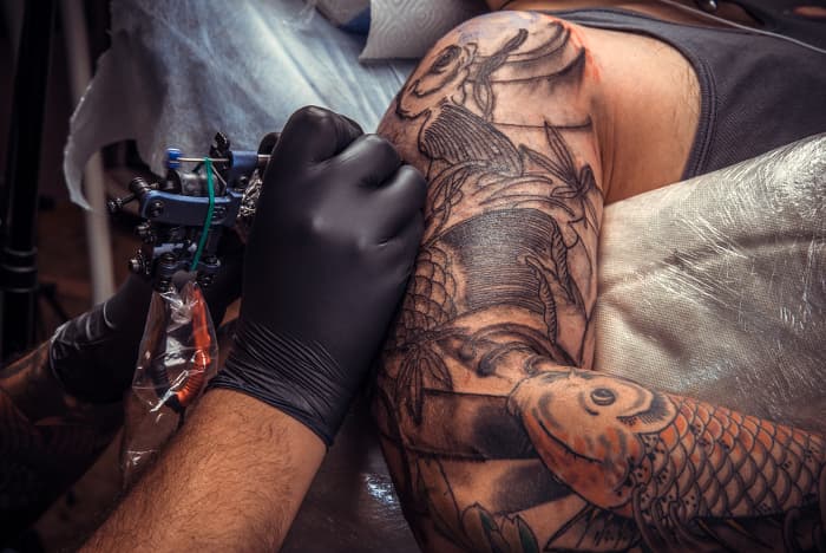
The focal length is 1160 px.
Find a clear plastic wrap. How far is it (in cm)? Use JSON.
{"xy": [166, 373], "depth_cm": 59.3}
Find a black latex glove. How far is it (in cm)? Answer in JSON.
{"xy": [323, 268], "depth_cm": 56.1}
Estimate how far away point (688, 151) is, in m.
0.632
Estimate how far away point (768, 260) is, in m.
0.549
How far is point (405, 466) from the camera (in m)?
0.551
